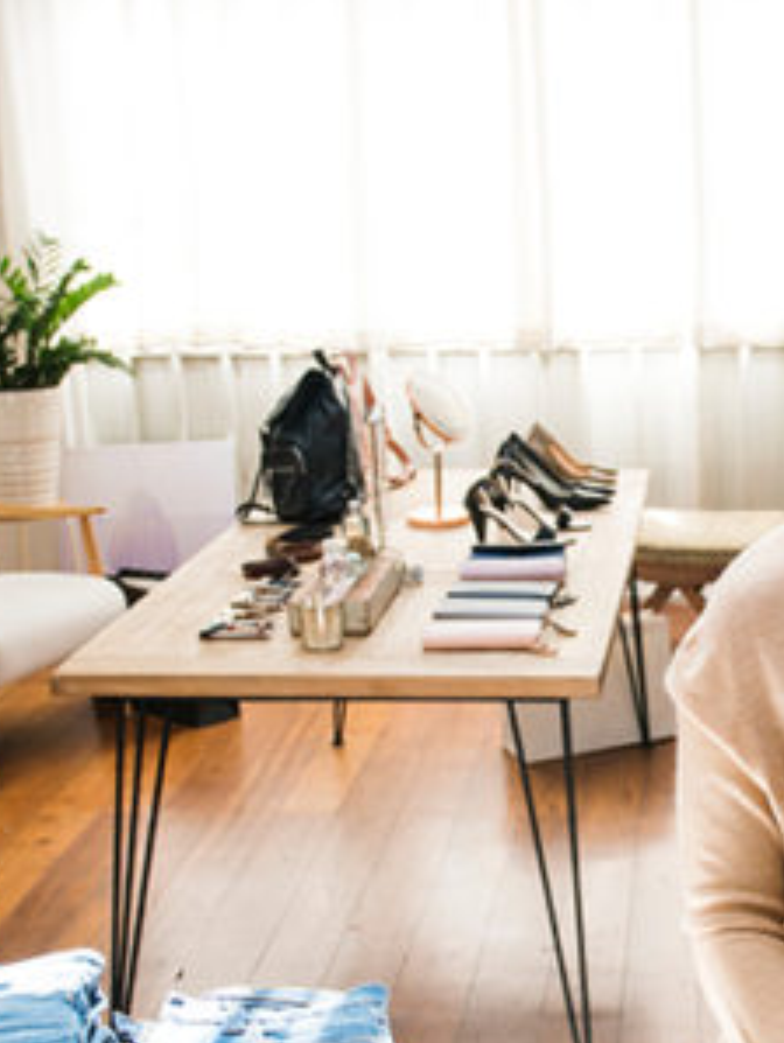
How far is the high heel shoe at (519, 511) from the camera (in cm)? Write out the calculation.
Edge pixels: (467, 518), (561, 518)
Real size across the view ≈ 19.0 cm
Size in pixels = 561 - 467 = 94 px
Focal length ≈ 1730 px
Distance = focal length × real size / size in pixels = 1730 × 19.0 / 94 = 349.7 cm
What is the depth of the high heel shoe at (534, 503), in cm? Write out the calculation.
Edge pixels: (481, 480), (574, 530)
Real size across the view ≈ 22.3 cm
Size in pixels = √((574 - 481)² + (530 - 480)²) = 106 px
Distance = focal length × real size / size in pixels = 1730 × 22.3 / 106 = 364.0 cm
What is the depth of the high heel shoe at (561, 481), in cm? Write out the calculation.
Edge pixels: (497, 448), (599, 508)
Real size across the view ≈ 25.8 cm
Size in pixels = √((599 - 497)² + (508 - 448)²) = 118 px
Distance = focal length × real size / size in pixels = 1730 × 25.8 / 118 = 378.3 cm
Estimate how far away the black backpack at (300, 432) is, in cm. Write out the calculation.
Edge pixels: (326, 355), (287, 527)
Real size across the view ≈ 37.0 cm
Size in pixels = √((326 - 287)² + (527 - 355)²) = 176 px
Distance = focal length × real size / size in pixels = 1730 × 37.0 / 176 = 363.7 cm
